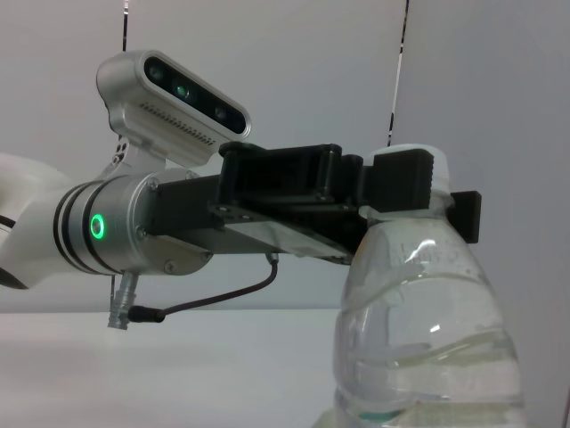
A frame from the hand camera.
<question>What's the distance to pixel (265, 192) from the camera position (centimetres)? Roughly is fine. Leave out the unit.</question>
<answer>15</answer>
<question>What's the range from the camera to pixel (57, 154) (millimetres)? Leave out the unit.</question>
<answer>701</answer>
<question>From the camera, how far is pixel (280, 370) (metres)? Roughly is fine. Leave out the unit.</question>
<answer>0.61</answer>
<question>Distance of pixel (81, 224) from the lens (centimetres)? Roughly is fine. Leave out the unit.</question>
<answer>25</answer>
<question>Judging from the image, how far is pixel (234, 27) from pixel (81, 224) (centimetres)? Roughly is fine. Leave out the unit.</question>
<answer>56</answer>
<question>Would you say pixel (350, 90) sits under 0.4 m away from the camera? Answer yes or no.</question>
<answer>No.</answer>
